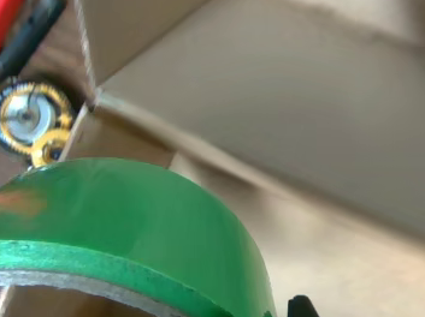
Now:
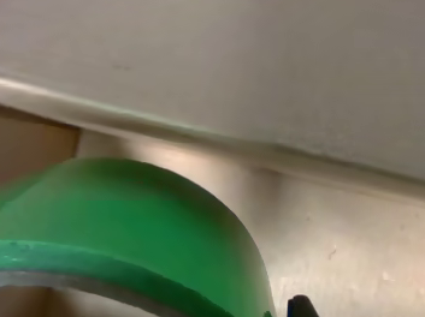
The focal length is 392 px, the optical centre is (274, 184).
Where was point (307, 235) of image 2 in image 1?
[332, 261]
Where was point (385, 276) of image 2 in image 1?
[386, 308]
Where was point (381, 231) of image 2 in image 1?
[389, 271]
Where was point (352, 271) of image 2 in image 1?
[360, 298]
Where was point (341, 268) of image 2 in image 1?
[352, 293]
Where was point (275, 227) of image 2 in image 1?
[309, 249]
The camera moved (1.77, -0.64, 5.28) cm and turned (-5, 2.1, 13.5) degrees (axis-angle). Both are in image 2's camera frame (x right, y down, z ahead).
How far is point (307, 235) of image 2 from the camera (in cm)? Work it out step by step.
Same point in image 1: (332, 261)
Lens distortion: small
Corrected for the turn = (332, 261) rotated by (5, -2.1, -13.5) degrees = (329, 212)
Parallax in y = 212 - 235 = -23 px
Pixels from centre = 212 - 184 = 28 px
Depth = (focal length * move down - pixels from centre * move ahead) / parallax = (392 * (-0.64) - 28 * 5.28) / (-23) = (-250.88 - 147.84) / (-23) = -398.72 / (-23) = 17.3 cm
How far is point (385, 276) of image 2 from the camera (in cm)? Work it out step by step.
Same point in image 1: (386, 308)
Lens distortion: small
Corrected for the turn = (386, 308) rotated by (5, -2.1, -13.5) degrees = (390, 244)
Parallax in y = 244 - 276 = -32 px
Pixels from centre = 244 - 184 = 60 px
Depth = (focal length * move down - pixels from centre * move ahead) / parallax = (392 * (-0.64) - 60 * 5.28) / (-32) = (-250.88 - 316.8) / (-32) = -567.68 / (-32) = 17.7 cm
